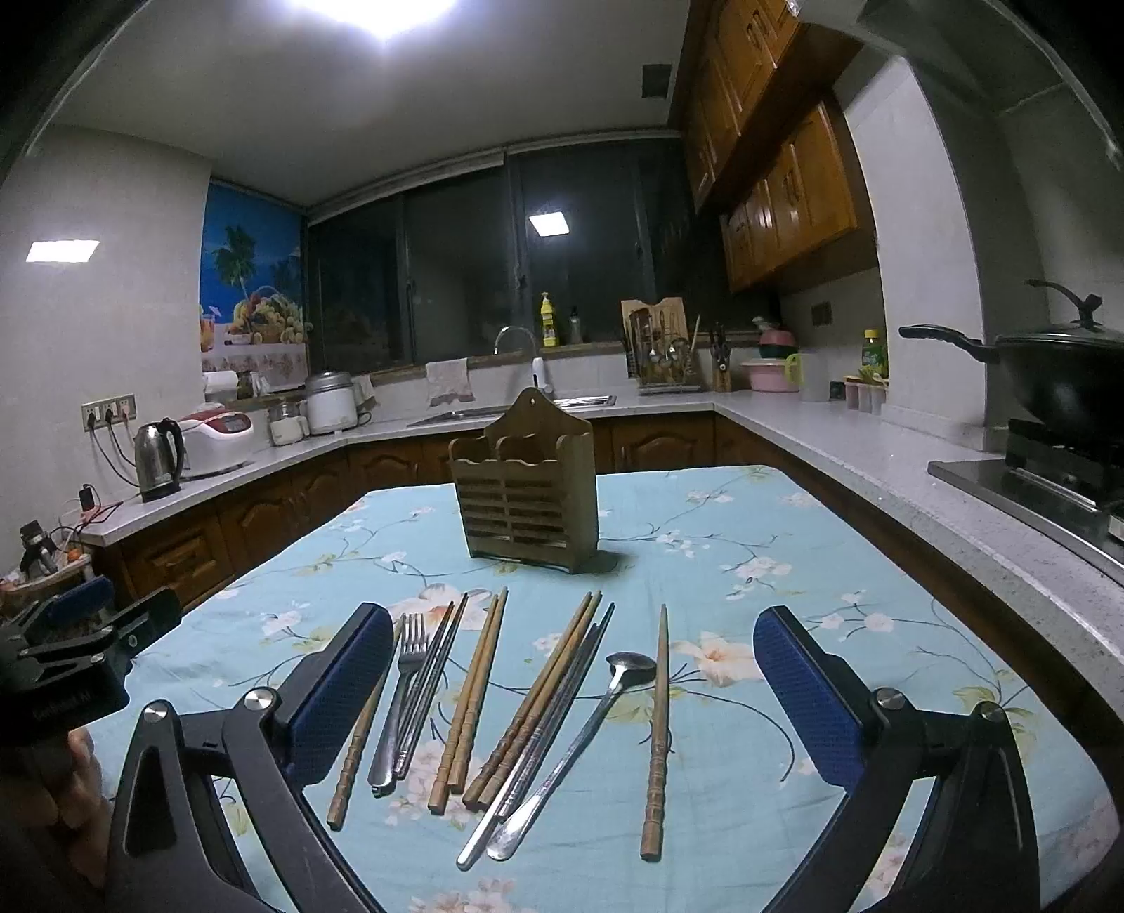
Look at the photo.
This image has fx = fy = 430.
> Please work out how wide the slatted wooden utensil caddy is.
It measures about 6.2 in.
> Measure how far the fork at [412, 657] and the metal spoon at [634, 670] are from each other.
Approximately 6.8 in.
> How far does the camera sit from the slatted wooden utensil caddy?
About 17.1 in.
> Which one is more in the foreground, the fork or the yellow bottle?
The fork is closer.
